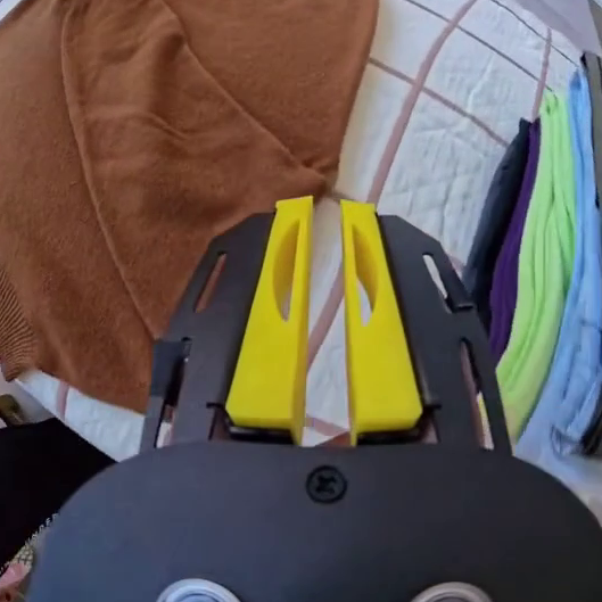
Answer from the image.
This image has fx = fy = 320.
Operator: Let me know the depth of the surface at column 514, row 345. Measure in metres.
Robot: Approx. 0.187 metres
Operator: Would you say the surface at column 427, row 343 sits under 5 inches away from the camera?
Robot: Yes
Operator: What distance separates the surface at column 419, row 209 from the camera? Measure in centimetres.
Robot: Approx. 27.7 centimetres
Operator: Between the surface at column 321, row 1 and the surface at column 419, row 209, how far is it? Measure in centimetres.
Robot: Approx. 29.0 centimetres
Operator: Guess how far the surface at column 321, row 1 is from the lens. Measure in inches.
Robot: Approx. 10.7 inches
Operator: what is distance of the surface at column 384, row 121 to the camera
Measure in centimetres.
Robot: Approx. 27.8 centimetres
